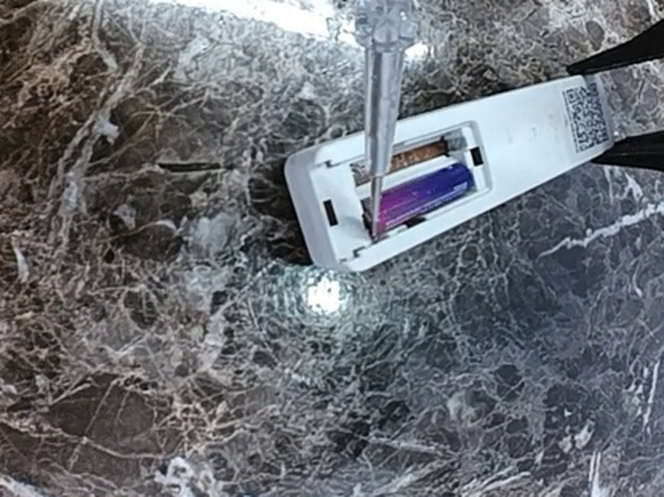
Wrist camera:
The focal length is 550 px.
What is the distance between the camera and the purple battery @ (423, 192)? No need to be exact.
0.16 metres.
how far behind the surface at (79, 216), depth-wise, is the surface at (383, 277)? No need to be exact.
0.05 metres.
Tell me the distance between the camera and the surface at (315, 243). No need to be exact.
0.15 metres.
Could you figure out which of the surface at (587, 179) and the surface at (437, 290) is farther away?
The surface at (587, 179).
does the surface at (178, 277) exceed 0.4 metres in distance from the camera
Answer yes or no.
No.
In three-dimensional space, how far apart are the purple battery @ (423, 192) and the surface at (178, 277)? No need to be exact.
0.07 metres.
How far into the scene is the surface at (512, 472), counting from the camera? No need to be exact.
0.21 metres.
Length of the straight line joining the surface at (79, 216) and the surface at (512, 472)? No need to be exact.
0.19 metres.
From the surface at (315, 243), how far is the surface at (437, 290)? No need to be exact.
0.06 metres.
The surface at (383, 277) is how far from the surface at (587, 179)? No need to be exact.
0.12 metres.
